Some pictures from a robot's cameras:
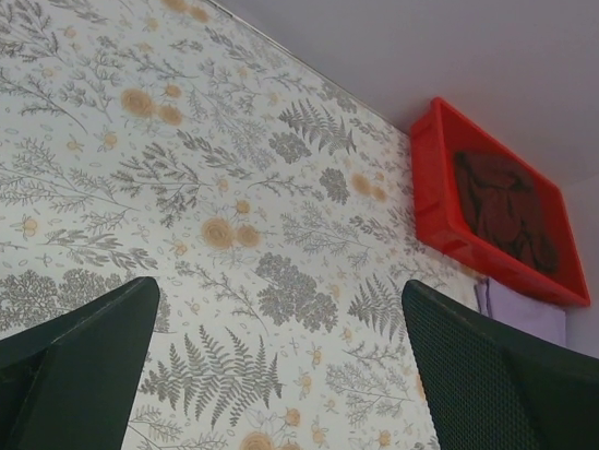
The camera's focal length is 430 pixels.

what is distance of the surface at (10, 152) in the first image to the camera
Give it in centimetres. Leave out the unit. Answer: 39.1
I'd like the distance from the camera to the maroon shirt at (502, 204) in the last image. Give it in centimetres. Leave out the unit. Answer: 88.0
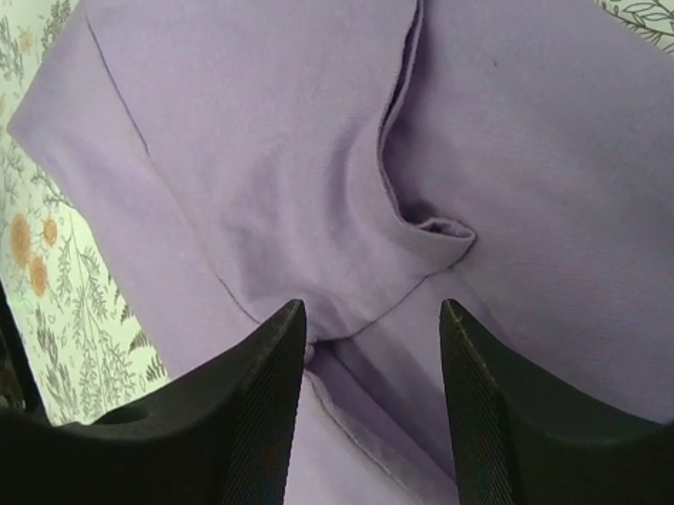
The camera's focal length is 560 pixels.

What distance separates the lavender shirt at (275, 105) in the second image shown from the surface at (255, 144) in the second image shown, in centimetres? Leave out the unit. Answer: 1.7
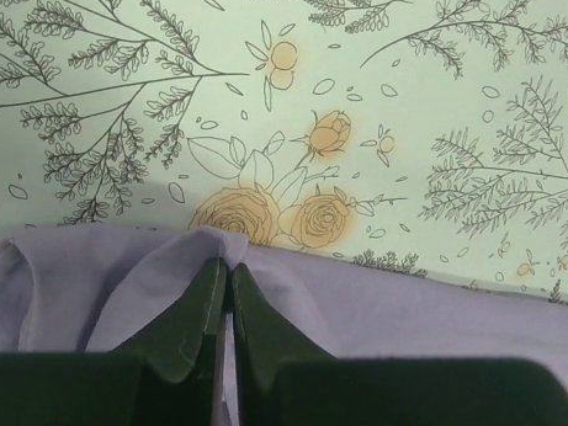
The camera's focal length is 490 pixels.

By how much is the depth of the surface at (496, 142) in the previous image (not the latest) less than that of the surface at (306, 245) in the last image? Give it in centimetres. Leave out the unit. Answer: 5.7
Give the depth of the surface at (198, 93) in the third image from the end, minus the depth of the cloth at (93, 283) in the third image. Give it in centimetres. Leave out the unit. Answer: 38.5
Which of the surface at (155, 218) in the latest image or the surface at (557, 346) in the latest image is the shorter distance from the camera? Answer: surface at (155, 218) in the latest image
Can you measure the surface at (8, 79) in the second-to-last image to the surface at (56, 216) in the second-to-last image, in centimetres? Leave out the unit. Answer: 13.3
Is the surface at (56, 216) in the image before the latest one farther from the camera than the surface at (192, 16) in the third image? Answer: Yes
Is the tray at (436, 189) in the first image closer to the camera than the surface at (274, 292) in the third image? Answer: No
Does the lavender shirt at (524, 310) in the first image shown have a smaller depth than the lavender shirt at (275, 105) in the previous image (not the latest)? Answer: No
